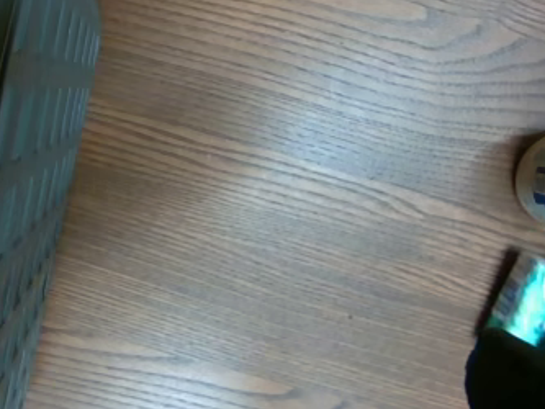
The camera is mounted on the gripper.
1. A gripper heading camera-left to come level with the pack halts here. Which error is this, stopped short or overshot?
overshot
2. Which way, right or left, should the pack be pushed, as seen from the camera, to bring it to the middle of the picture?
left
